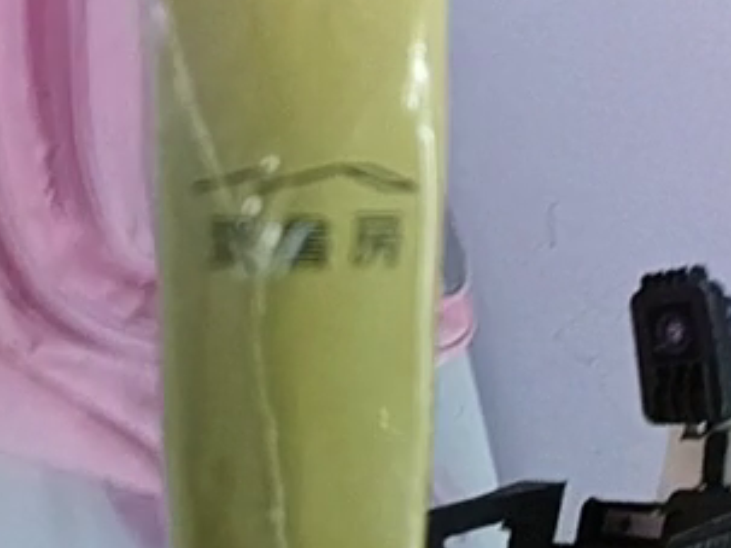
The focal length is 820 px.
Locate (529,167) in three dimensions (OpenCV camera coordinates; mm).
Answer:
(170, -111, 838)

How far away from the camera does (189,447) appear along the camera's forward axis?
1.91 inches

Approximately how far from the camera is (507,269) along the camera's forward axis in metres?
0.829

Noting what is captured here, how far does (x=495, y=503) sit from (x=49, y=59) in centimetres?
21.7

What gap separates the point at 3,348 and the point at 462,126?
69.1cm

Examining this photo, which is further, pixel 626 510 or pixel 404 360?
pixel 626 510

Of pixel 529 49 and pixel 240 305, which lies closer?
pixel 240 305

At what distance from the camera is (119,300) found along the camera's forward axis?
292 millimetres

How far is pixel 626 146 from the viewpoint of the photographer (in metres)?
0.792

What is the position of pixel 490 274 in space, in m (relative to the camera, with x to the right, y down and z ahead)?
(0.128, -0.001, 0.836)

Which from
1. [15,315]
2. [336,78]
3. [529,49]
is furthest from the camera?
[529,49]

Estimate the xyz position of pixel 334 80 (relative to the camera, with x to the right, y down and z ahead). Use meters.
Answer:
(-0.002, -0.011, 0.047)

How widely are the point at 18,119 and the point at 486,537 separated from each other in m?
0.216

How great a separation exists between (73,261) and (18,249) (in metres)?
0.023

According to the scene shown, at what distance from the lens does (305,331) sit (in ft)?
0.156

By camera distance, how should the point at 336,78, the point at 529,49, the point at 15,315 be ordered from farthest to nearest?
the point at 529,49 > the point at 15,315 > the point at 336,78

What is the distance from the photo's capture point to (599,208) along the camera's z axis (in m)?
0.794

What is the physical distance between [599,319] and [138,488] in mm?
537

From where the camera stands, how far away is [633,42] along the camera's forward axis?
31.78 inches

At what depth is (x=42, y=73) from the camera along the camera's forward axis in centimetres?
26.5

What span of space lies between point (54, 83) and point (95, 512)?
0.179 m

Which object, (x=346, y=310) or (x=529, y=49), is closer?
(x=346, y=310)

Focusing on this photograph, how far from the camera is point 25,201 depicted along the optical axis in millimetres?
260
